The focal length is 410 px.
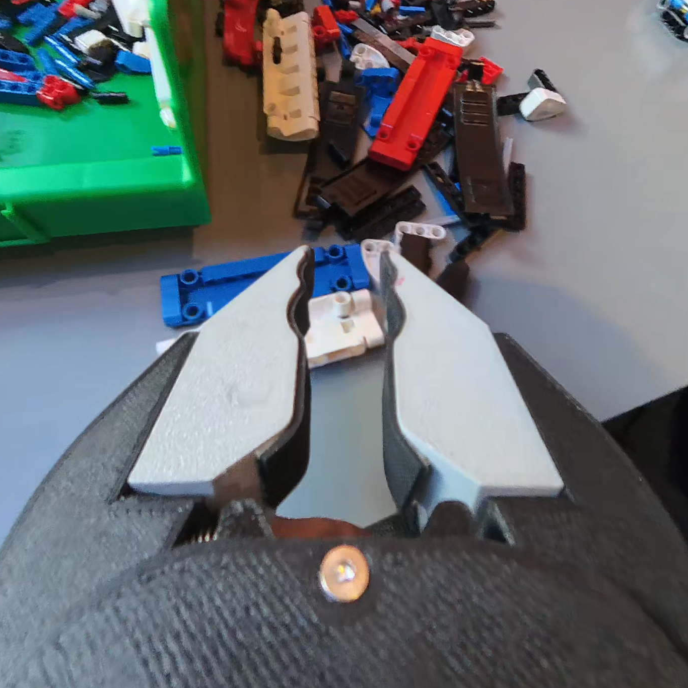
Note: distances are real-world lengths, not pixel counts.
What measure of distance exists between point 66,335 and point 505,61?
28.6 centimetres

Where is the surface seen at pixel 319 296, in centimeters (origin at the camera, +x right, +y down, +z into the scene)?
(-1.1, -2.3, 17.5)

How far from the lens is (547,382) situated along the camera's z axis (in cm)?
8.3

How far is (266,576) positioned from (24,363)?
0.167m

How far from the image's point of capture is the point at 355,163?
0.645 feet

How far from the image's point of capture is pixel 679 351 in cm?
18.8

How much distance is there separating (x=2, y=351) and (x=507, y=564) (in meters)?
0.198

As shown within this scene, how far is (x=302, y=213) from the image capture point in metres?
0.190

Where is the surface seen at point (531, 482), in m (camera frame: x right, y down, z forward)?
(0.030, 0.021, 0.067)

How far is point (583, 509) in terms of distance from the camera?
6.4 cm

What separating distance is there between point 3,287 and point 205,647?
0.193m

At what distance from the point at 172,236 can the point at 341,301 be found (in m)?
0.087

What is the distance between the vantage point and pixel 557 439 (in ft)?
0.240

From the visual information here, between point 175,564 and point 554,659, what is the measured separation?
44mm

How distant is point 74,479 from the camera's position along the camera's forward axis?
2.69 inches

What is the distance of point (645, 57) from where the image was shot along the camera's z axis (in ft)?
0.789

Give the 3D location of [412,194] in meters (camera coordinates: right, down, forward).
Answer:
(0.035, -0.079, 0.199)

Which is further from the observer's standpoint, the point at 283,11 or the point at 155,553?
the point at 283,11

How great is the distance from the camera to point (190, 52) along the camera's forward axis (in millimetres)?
144
